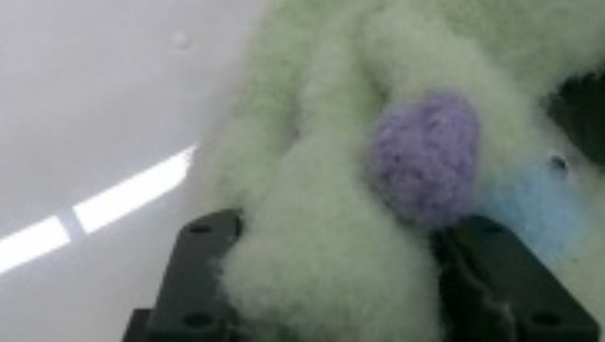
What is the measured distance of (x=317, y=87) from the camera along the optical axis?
98mm

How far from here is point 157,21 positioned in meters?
0.167

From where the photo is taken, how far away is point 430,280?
8.7 centimetres

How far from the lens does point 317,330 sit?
8.0cm

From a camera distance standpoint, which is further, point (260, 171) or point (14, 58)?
point (14, 58)

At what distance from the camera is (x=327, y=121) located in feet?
0.307

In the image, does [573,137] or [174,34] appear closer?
[573,137]

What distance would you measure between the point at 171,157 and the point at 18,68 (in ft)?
0.123

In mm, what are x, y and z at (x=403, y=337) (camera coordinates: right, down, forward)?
(11, 19, 81)

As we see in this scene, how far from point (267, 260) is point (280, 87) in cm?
3.5

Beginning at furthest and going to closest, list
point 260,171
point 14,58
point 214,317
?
point 14,58
point 260,171
point 214,317

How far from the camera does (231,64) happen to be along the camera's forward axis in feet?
0.555

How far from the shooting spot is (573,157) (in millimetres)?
100

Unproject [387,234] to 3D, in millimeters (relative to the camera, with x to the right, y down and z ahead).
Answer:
(10, 7, 84)

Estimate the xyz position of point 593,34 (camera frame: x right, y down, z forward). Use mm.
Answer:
(36, -17, 91)

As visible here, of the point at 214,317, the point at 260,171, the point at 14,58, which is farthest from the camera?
the point at 14,58

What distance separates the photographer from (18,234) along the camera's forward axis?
143 mm

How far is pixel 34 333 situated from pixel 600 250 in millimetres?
102

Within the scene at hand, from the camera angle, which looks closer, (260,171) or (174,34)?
(260,171)

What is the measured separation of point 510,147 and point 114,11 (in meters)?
0.104

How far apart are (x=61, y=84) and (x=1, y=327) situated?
5.3 cm

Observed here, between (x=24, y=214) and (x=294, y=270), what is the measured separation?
0.084 meters

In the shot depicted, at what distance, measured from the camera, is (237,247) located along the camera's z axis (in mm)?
87
